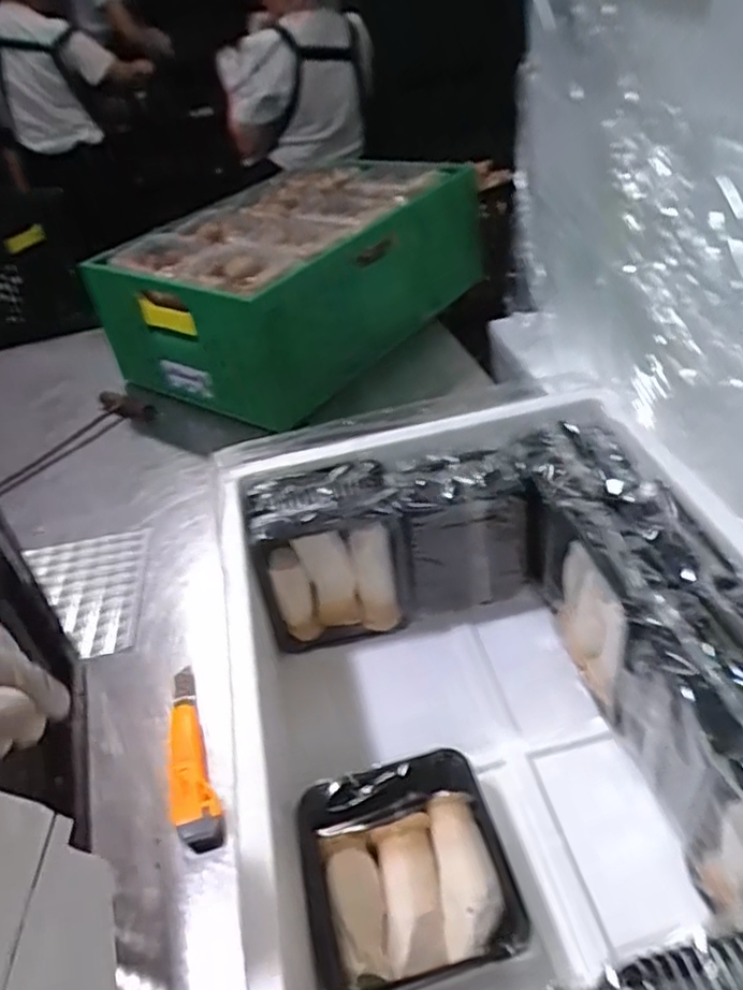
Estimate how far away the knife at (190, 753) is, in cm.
66.2
